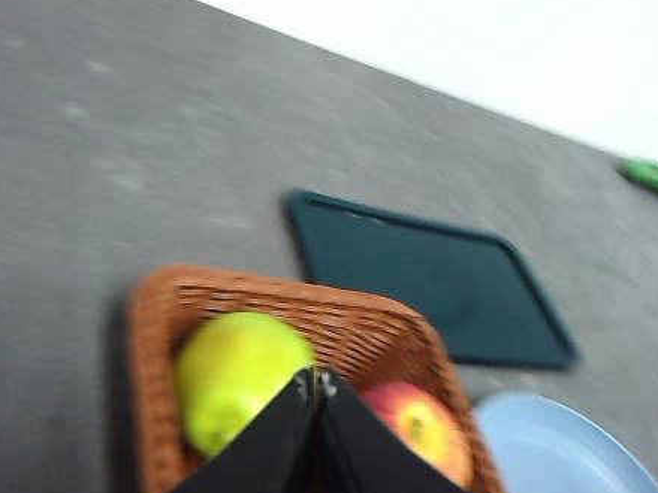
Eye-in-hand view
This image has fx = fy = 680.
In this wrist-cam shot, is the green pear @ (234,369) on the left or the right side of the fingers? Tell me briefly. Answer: That's left.
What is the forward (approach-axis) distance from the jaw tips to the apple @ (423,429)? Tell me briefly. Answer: The apple @ (423,429) is 0.171 meters ahead.
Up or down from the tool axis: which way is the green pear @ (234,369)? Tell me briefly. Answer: The gripper should go down.
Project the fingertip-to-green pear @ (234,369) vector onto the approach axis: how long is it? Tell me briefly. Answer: Close to 0.159 meters.
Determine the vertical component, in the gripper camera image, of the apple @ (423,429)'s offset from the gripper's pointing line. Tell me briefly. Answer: A correction of 0.129 meters down.
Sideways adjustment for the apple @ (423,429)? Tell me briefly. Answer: Roughly 0.053 meters to the right for the apple @ (423,429).
